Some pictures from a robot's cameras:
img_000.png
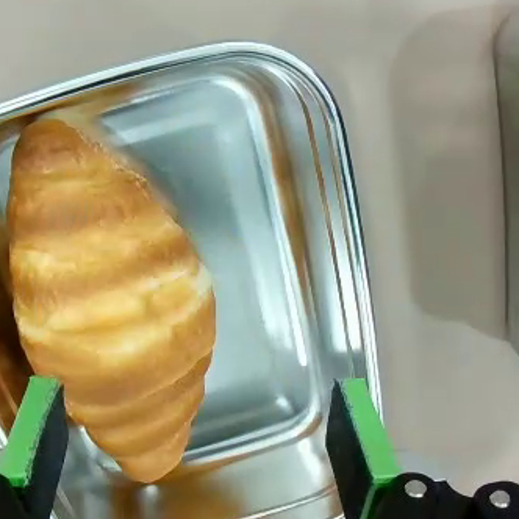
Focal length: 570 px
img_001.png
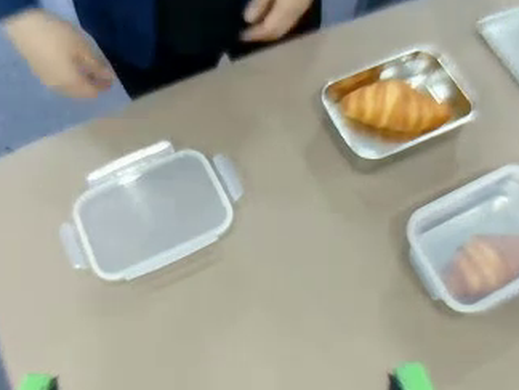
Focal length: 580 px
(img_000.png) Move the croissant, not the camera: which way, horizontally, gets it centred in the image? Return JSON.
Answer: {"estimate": "right"}
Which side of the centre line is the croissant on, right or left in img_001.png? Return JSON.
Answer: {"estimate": "right"}
